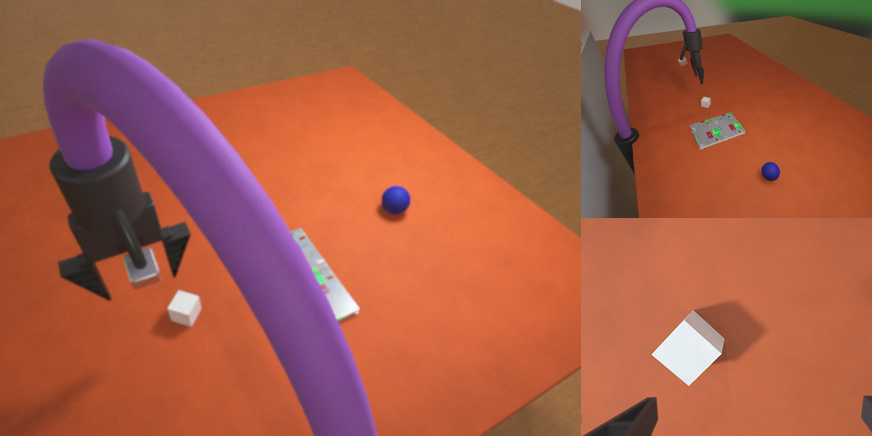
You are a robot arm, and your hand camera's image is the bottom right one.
Q1. distance camera the cube at (x=690, y=348)
[a] 0.07 m
[b] 0.11 m
[c] 0.19 m
[d] 0.34 m
A1. [c] 0.19 m

Q2. distance camera point (x=682, y=328)
[a] 0.09 m
[b] 0.13 m
[c] 0.19 m
[d] 0.06 m
A2. [c] 0.19 m

Q3. distance camera point (x=807, y=370)
[a] 0.23 m
[b] 0.39 m
A3. [a] 0.23 m

Q4. distance camera point (x=756, y=421)
[a] 0.25 m
[b] 0.11 m
[c] 0.54 m
A4. [a] 0.25 m

Q5. distance camera point (x=643, y=253)
[a] 0.36 m
[b] 0.59 m
[c] 0.21 m
A5. [c] 0.21 m

Q6. distance camera point (x=601, y=244)
[a] 0.21 m
[b] 0.46 m
A6. [a] 0.21 m

